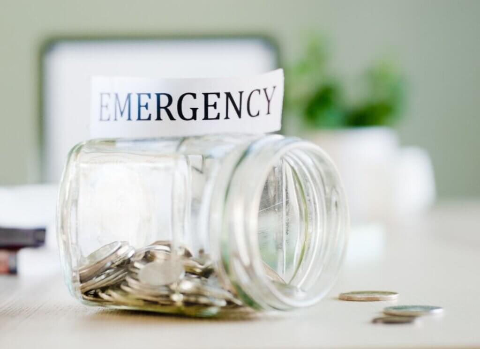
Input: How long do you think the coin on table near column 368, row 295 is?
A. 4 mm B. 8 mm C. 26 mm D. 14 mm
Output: C
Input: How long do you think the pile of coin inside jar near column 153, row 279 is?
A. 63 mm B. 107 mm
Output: A
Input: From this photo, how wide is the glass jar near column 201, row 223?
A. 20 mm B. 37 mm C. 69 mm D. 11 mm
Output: C
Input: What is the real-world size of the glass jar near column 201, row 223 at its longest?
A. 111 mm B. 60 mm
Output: A
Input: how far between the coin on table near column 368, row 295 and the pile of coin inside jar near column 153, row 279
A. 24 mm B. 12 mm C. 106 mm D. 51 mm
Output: C
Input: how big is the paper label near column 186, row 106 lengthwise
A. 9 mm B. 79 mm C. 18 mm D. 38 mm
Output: B
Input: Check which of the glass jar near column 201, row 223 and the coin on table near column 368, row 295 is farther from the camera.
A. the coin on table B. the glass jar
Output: A
